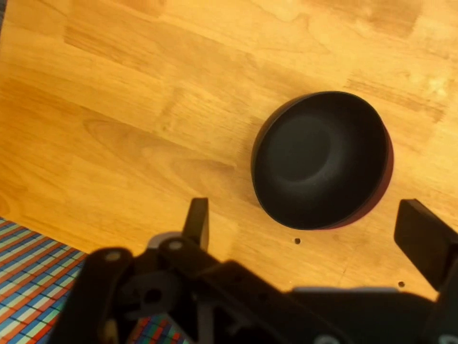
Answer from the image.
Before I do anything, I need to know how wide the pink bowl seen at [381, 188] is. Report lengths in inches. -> 6.8 inches
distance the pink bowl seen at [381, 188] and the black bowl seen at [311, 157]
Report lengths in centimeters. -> 9.9 centimeters
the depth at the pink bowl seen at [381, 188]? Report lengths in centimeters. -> 43.3 centimeters
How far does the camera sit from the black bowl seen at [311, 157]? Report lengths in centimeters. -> 48.2 centimeters
